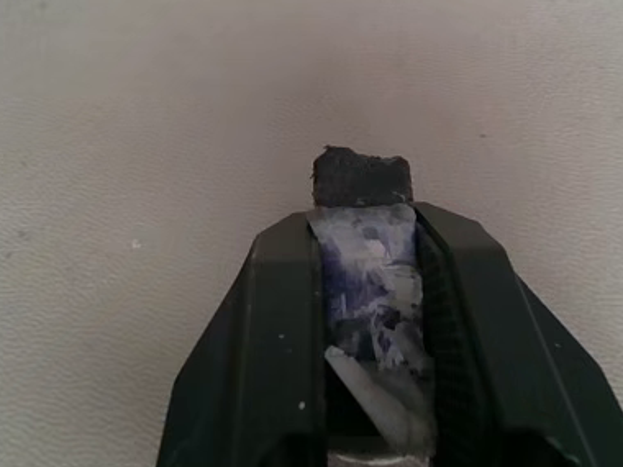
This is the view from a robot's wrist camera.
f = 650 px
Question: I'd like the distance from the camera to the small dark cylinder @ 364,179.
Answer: 93 mm.

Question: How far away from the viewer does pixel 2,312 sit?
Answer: 107 mm.

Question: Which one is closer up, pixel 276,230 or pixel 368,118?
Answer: Pixel 276,230.

